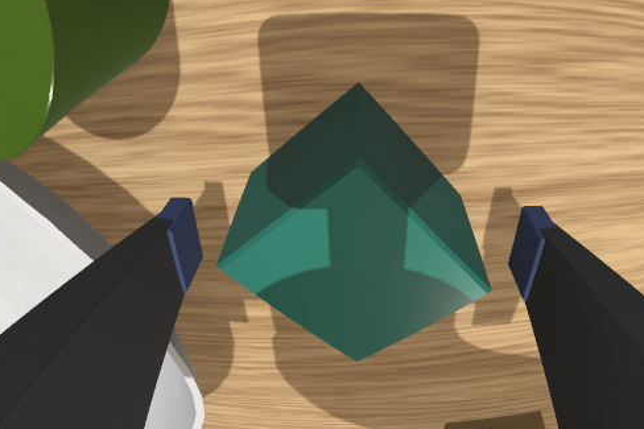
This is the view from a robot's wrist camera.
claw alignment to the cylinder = 1.8 inches left; 2.2 inches up.
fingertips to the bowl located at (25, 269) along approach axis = 0.8 inches.
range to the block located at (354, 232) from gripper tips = 0.8 inches.
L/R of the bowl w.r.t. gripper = Left.
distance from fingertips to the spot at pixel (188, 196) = 2.2 inches.
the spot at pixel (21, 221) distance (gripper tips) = 4.8 inches.
